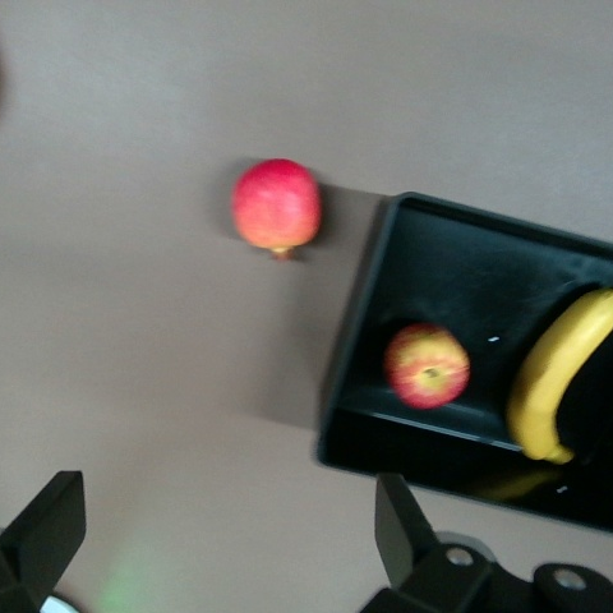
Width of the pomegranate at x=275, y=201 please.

about 7.2 cm

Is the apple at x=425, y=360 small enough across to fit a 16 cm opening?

yes

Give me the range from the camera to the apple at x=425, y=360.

about 43.3 cm

